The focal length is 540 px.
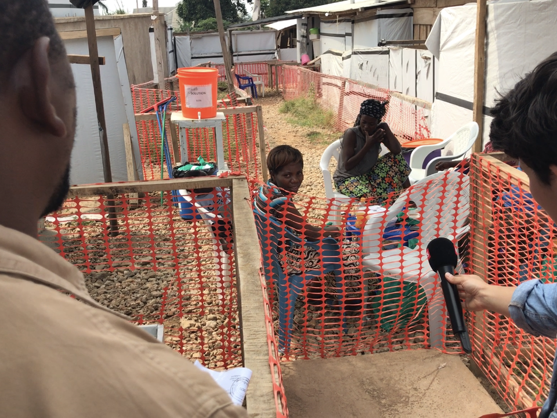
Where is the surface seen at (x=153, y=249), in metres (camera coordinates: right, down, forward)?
(-0.83, 0.27, 3.59)

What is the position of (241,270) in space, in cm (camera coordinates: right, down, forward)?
(-15, 24, 209)

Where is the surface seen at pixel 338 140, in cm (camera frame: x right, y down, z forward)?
(73, -83, 658)

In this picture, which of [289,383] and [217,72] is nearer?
[289,383]

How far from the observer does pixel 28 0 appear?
0.83 metres

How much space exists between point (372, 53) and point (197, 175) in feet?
37.2

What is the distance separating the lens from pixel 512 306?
177 centimetres

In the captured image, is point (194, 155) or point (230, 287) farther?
point (194, 155)

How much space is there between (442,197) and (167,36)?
21.5m

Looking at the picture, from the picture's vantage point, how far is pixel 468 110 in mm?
8366

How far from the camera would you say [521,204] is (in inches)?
117

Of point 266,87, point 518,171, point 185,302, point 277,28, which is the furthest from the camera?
point 277,28

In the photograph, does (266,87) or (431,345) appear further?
(266,87)

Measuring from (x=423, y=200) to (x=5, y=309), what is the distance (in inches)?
128

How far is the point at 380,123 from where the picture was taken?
5.87 m

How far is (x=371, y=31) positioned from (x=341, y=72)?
2180mm

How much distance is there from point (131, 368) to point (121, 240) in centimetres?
617

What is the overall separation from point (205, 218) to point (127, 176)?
4.84 m

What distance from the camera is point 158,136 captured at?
8847 millimetres

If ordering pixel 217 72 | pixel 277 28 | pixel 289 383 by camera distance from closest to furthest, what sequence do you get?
pixel 289 383
pixel 217 72
pixel 277 28

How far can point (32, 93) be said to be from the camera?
80cm

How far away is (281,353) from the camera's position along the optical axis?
154 inches

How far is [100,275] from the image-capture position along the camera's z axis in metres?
5.67
